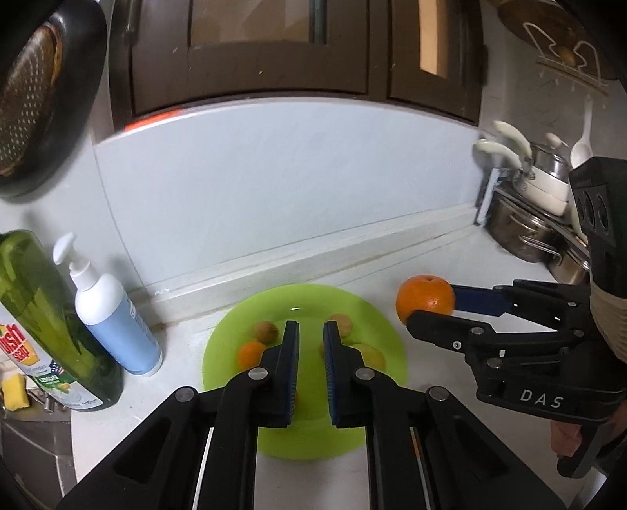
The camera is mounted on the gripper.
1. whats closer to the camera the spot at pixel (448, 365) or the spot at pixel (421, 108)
the spot at pixel (448, 365)
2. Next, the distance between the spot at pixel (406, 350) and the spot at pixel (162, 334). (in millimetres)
322 millimeters
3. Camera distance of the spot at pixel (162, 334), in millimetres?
276 millimeters
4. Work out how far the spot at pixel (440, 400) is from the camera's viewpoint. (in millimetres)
61 millimeters
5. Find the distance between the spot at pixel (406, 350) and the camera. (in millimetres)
267 millimeters
